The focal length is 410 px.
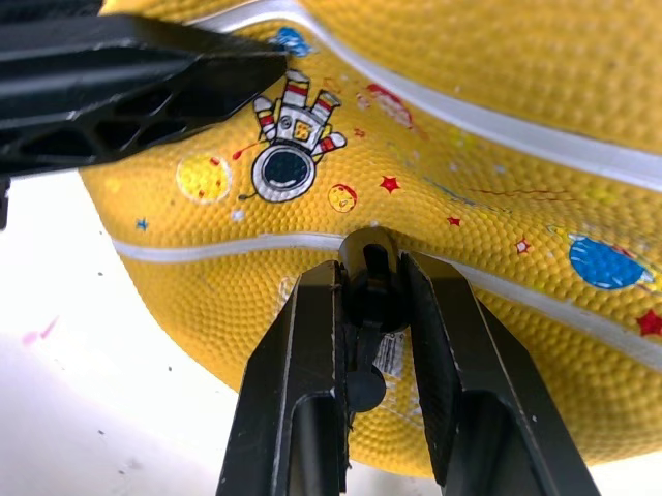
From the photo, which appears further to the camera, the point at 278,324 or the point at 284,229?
the point at 284,229

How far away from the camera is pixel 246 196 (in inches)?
3.99

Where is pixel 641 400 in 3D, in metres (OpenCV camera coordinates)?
(0.059, 0.030, 0.075)

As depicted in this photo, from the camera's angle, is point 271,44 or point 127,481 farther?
point 127,481

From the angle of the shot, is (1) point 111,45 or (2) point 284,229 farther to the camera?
(2) point 284,229

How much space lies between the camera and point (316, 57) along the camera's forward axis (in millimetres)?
79

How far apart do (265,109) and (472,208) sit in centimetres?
5.3

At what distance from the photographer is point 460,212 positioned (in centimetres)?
9.6

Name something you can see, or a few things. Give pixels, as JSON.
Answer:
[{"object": "needle", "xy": [369, 271]}]

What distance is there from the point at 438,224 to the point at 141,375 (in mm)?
152

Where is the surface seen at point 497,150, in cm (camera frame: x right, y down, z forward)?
(2.6, -1.5, 6.4)

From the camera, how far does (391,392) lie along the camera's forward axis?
0.105 metres

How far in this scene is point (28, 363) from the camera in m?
0.190

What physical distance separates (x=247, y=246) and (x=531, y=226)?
0.070 metres

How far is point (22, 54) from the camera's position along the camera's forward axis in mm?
64

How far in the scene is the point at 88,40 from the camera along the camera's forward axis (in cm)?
6.5

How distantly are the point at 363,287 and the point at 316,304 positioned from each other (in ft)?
0.048

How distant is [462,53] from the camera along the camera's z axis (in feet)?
0.188
